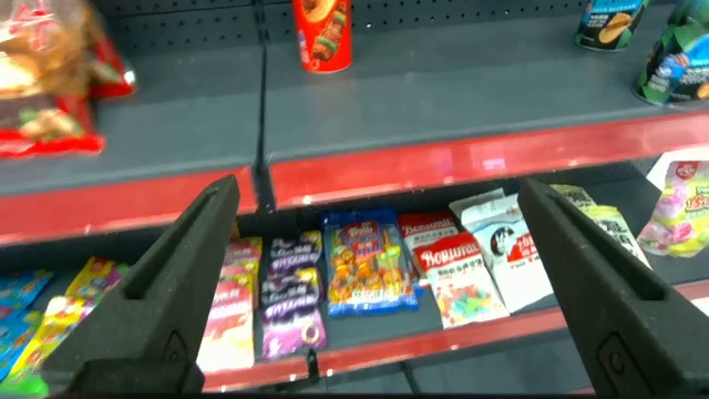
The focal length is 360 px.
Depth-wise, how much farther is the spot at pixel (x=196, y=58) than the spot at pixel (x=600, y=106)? Estimated 5.5 inches.
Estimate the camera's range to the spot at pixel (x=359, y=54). Roughly 19.3 inches from the viewpoint.
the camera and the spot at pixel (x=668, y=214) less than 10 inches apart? Nope.
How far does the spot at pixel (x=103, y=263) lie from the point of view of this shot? Its depth is about 29.2 inches.
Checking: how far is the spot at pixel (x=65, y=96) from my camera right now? 13.7 inches, roughly.
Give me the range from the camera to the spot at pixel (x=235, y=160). Around 12.8 inches.
